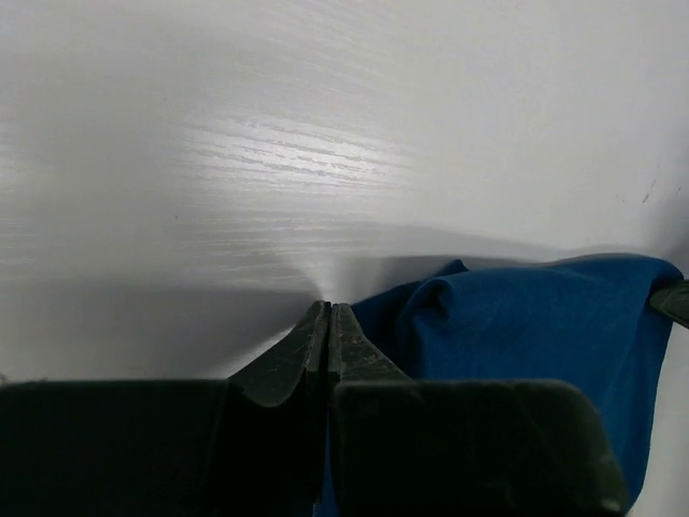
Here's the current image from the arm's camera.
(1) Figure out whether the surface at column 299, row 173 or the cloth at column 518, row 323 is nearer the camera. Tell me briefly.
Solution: Closer: the surface at column 299, row 173
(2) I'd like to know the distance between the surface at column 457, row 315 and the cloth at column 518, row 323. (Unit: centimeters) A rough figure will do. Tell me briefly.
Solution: My estimate is 4cm.
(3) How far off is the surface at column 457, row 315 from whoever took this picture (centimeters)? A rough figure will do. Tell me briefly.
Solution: 17cm.
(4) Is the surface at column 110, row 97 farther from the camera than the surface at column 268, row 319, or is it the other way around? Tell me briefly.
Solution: The more distant is the surface at column 268, row 319.
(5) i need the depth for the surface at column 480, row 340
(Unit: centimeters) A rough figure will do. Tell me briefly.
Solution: Around 18cm.
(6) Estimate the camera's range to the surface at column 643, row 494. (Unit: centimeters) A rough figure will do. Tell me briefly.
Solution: Depth: 42cm.
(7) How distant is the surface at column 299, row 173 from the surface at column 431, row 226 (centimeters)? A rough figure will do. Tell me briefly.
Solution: Around 6cm.
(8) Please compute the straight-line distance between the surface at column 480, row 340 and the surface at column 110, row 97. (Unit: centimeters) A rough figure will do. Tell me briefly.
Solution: Straight line: 16cm.
